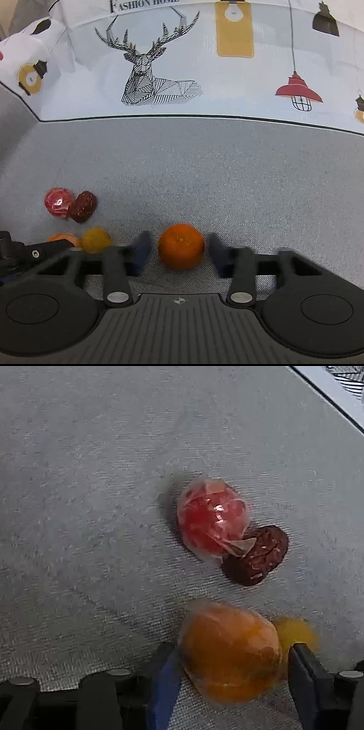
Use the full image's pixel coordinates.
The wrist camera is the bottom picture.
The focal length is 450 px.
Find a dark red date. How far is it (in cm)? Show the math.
Location: (257, 556)
Edges: (231, 581), (282, 529)
Span in pixels = √((282 − 231)² + (581 − 529)²) = 73 px
Physical span ≈ 3.4 cm
Depth = focal length × physical span / span in pixels = 450 × 3.4 / 73 = 21.0 cm
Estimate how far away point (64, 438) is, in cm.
18.1
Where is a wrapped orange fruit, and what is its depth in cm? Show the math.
Location: (230, 654)
Edges: (230, 605), (230, 703)
Span in pixels = 703 − 605 = 98 px
Physical span ≈ 3.5 cm
Depth = focal length × physical span / span in pixels = 450 × 3.5 / 98 = 16.1 cm
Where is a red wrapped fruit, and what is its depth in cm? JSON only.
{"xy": [213, 517], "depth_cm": 18.3}
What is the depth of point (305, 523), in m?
0.246
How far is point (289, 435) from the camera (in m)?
0.262
